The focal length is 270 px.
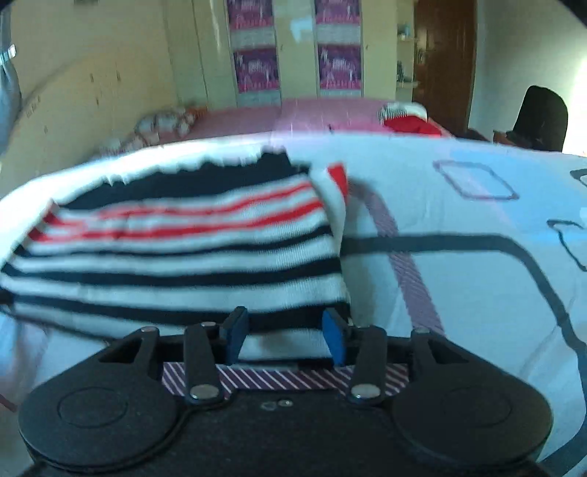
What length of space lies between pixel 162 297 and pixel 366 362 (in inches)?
6.62

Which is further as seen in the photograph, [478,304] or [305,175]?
[305,175]

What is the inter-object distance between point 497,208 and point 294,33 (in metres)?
2.522

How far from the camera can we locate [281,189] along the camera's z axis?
27.5 cm

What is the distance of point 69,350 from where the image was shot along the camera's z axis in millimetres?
166

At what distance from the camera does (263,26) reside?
186.2 centimetres

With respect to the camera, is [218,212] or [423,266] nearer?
[423,266]

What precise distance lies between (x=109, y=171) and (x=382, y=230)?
0.521 m

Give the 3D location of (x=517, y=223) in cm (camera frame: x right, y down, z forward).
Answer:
(28.3, -3.4, 25.0)

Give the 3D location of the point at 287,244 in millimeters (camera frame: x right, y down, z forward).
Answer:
(-1, -5, 216)

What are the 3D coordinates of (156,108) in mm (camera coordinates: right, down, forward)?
(-1111, -1206, 1905)

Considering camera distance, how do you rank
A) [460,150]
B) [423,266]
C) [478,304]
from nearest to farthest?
[478,304] → [423,266] → [460,150]

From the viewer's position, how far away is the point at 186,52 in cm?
199.0

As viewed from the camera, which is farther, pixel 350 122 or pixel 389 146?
pixel 350 122

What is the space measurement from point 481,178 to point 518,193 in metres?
0.066

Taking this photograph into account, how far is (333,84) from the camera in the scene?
7.381ft

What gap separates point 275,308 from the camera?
178 mm

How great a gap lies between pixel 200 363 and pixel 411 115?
156.9 centimetres

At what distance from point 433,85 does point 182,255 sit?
139.12 inches

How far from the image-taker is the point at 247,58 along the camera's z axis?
2078 mm

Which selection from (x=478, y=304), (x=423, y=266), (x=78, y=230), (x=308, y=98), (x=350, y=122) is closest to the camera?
(x=478, y=304)

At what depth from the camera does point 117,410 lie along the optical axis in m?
0.046

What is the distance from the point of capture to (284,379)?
0.156 meters
